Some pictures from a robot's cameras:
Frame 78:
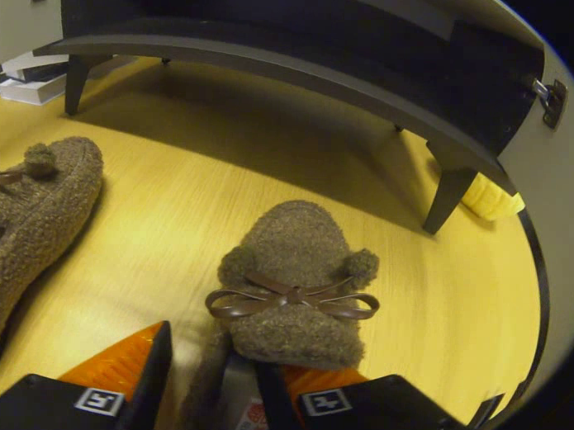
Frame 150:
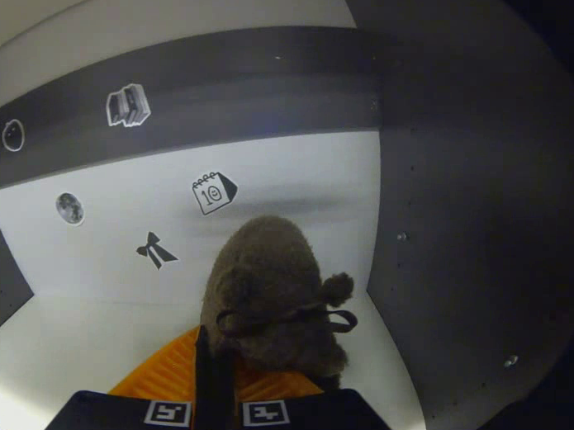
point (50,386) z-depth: 118 mm
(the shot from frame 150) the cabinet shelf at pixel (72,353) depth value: 173 mm
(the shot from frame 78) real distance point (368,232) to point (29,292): 283 mm
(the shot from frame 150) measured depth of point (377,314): 260 mm
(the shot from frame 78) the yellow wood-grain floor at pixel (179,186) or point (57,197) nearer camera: point (57,197)
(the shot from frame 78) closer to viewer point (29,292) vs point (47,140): point (29,292)
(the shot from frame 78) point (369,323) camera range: 184 mm
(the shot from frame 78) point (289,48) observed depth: 214 mm
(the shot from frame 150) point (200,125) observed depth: 211 mm
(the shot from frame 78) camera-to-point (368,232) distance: 246 mm
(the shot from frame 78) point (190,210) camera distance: 195 mm
